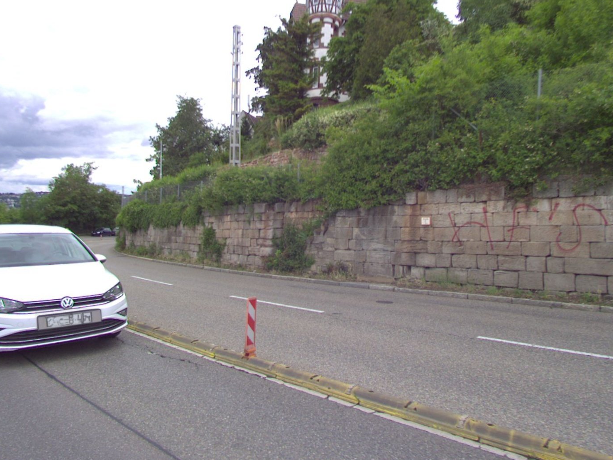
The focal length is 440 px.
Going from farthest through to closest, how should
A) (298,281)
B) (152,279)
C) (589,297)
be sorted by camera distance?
(152,279), (298,281), (589,297)

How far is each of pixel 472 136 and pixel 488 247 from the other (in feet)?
8.23

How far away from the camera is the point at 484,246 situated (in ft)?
31.9

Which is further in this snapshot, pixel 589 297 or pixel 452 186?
pixel 452 186

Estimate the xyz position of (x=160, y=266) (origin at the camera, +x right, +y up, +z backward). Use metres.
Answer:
(-6.49, -1.55, -19.50)

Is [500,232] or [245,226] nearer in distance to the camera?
[500,232]

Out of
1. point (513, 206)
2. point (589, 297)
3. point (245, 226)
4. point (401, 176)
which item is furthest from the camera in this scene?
point (245, 226)

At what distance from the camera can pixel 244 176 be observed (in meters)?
16.5

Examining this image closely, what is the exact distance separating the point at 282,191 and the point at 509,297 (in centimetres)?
812

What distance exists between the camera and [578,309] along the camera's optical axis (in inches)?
325

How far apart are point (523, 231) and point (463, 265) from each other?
1.45 m

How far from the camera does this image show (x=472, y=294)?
950 cm

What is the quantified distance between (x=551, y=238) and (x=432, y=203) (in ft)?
8.55

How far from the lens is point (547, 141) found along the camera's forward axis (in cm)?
923

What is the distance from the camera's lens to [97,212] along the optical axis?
72.8 metres

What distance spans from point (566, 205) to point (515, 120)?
2.27m

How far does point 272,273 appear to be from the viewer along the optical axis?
46.4ft

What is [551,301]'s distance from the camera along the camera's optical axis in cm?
857

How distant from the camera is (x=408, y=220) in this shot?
11.0 meters

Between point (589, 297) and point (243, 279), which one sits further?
point (243, 279)

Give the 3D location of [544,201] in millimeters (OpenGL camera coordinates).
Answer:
(4759, 560, -8998)

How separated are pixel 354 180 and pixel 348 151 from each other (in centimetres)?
90

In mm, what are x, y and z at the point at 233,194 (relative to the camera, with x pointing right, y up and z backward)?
(-2696, 1278, -16268)
